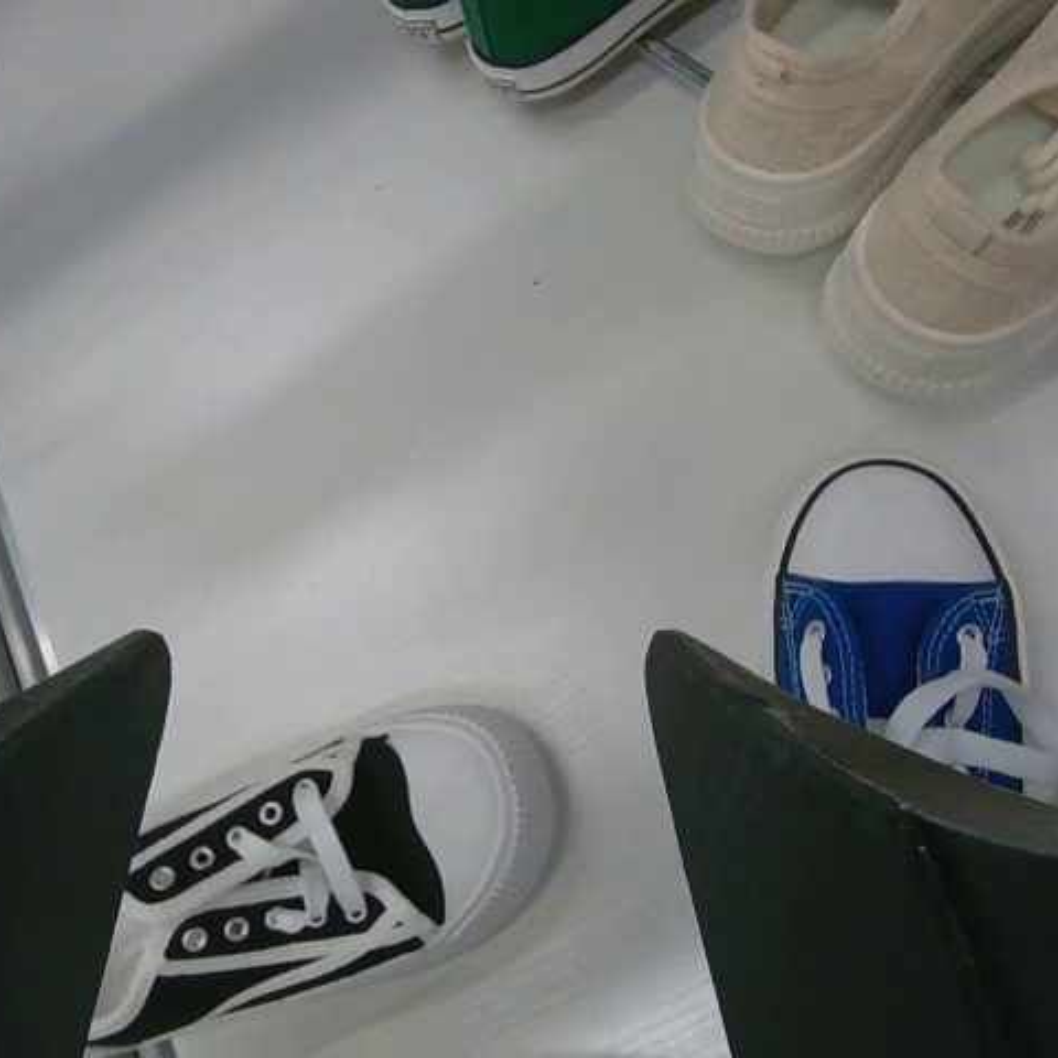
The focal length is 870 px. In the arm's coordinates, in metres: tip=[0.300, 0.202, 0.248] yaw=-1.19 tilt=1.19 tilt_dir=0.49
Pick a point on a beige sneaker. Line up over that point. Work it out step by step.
Beige sneaker: at (997, 236)
Where the gripper would land: (555, 744)
Offset right in the picture ≈ 0.154 m
Offset up in the picture ≈ 0.142 m
Picture right, in the arm's axes = (cos(yaw), sin(yaw)) = (cos(-1.19), sin(-1.19)) = (0.372, -0.928)
Picture up, in the arm's axes = (-sin(yaw), cos(yaw)) = (0.928, 0.372)
Move = offset right * picture right + offset up * picture up = 0.154 * (0.372, -0.928) + 0.142 * (0.928, 0.372) = (0.189, -0.090) m
New position = tip + move = (0.300, 0.202) + (0.189, -0.090) = (0.489, 0.112) m
Distance to move = sqrt(0.189^2 + (-0.090)^2) = 0.209 m
Already lined up (within 0.02 m)? 0.209 >= 0.02, so no
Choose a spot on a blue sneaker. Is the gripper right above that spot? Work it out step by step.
Blue sneaker: at (900, 640)
Where the gripper would land: (555, 744)
Offset right in the picture ≈ 0.127 m
Offset up in the picture ≈ 0.030 m
Picture right, in the arm's axes = (cos(yaw), sin(yaw)) = (cos(-1.19), sin(-1.19)) = (0.372, -0.928)
Picture up, in the arm's axes = (-sin(yaw), cos(yaw)) = (0.928, 0.372)
Move = offset right * picture right + offset up * picture up = 0.127 * (0.372, -0.928) + 0.030 * (0.928, 0.372) = (0.075, -0.107) m
New position = tip + move = (0.300, 0.202) + (0.075, -0.107) = (0.375, 0.095) m
Distance to move = sqrt(0.075^2 + (-0.107)^2) = 0.131 m
Lined up (within 0.02 m)? 0.131 >= 0.02, so no
